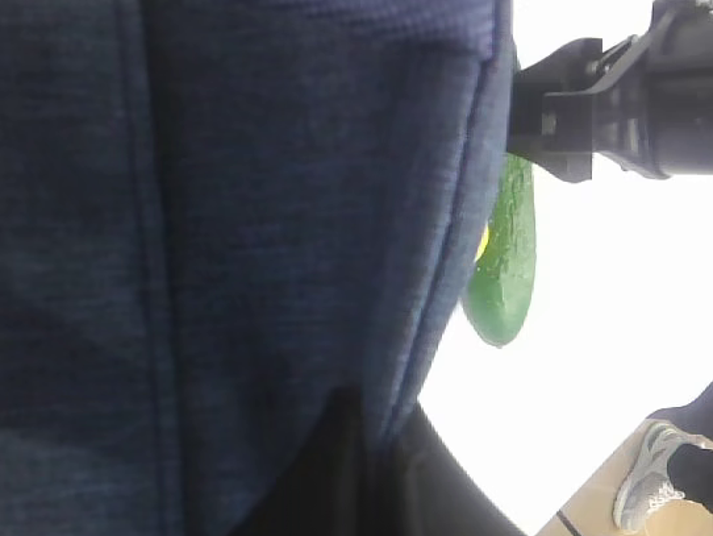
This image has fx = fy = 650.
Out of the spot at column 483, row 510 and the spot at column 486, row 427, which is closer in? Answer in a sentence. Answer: The spot at column 483, row 510 is closer to the camera.
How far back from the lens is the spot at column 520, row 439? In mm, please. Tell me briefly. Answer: Maybe 416 millimetres.
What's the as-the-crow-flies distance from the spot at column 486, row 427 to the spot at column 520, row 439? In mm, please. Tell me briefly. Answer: About 33 millimetres, straight-line.
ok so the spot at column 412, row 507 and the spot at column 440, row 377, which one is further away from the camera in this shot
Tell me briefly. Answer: Looks like the spot at column 440, row 377.
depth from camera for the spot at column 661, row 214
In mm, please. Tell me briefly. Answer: Roughly 473 millimetres.
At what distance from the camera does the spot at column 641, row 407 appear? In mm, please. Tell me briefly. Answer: Approximately 487 millimetres.
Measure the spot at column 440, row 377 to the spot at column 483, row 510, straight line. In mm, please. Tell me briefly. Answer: Best guess: 297 millimetres.
